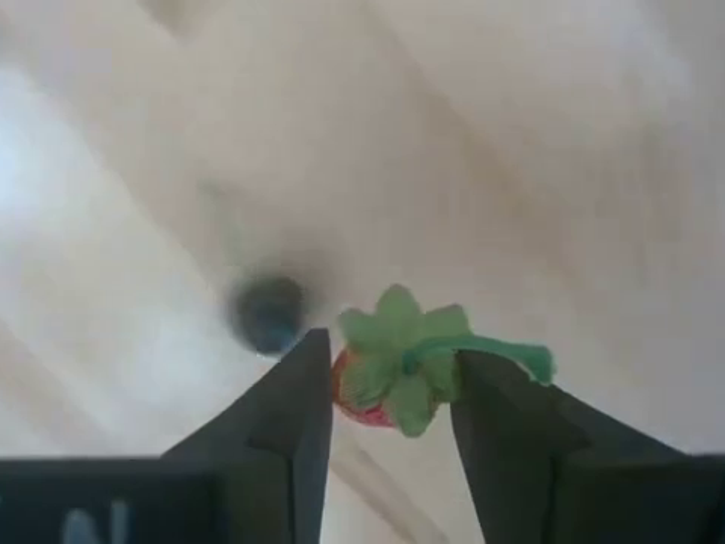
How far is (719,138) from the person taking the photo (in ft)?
0.404

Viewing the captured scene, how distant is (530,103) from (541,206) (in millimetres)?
28

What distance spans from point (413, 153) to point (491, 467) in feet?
0.295

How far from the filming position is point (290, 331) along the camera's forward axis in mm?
171

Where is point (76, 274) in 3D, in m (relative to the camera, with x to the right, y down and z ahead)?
(-0.112, 0.001, 0.189)

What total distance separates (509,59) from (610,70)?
0.082 ft

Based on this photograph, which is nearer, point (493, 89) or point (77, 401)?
point (493, 89)

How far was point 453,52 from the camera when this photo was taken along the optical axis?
131 mm

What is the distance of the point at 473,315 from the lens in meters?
0.153

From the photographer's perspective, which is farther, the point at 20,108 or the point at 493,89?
the point at 20,108

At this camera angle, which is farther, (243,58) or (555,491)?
(243,58)

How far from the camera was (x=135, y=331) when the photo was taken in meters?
0.190

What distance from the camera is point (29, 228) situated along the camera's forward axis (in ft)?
0.616

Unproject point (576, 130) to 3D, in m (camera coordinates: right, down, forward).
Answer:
(0.057, -0.038, 0.131)

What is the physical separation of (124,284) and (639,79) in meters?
0.179

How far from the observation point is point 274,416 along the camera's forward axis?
0.065m

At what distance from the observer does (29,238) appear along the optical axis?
0.189 metres

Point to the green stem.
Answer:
(536,358)
